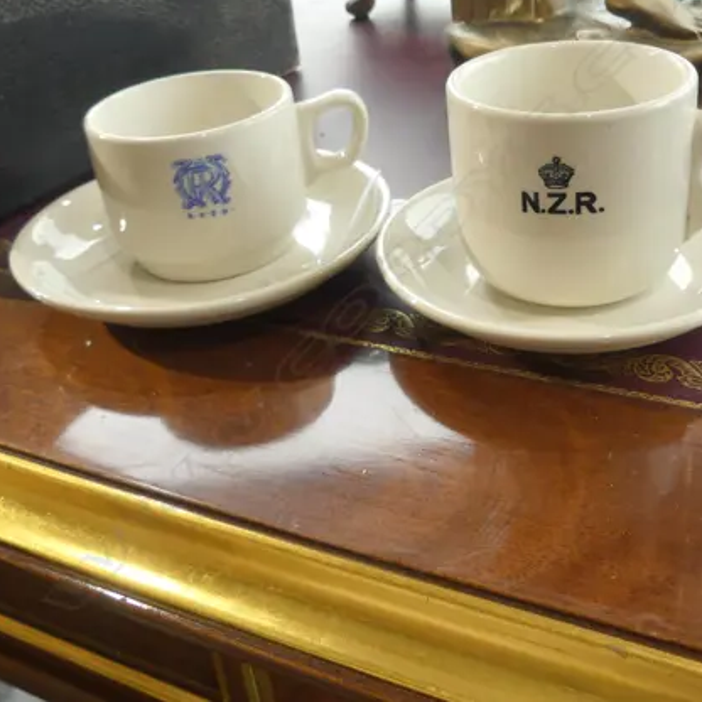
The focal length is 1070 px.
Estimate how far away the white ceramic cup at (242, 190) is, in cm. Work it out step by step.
Endpoints: (85, 137), (367, 137)
Real size ~ 11.4 cm
Size in the image = 367 - 85 = 282 px
Depth = focal length * real size / size in the image = 1070 * 11.4 / 282 = 43.3 cm
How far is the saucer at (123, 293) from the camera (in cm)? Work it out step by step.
Endpoints: (9, 255), (381, 229)
Real size ~ 15.5 cm
Size in the image = sqrt((381 - 9)**2 + (255 - 229)**2) = 373 px
Depth = focal length * real size / size in the image = 1070 * 15.5 / 373 = 44.5 cm
